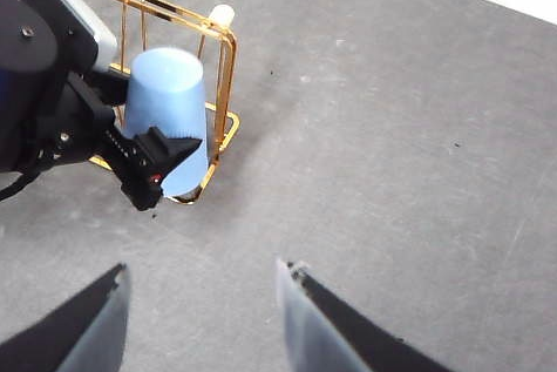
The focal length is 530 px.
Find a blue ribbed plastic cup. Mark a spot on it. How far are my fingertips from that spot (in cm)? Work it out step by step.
Where the fingertips would meet: pixel (213, 276), depth ≈ 13.4 cm
Blue ribbed plastic cup: pixel (167, 90), depth ≈ 37.2 cm
Forward = object depth - fingertip depth = 37.2 - 13.4 = 23.8 cm
Right of the fingertips ≈ -3.3 cm
Down from the fingertips ≈ -8.5 cm
Straight-line distance = sqrt(forward^2 + right^2 + down^2) = sqrt(23.8^2 + (-3.3)^2 + (-8.5)^2) = 25.5 cm
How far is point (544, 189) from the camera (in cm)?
56.5
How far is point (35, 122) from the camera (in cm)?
29.9
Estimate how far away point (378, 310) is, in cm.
47.3
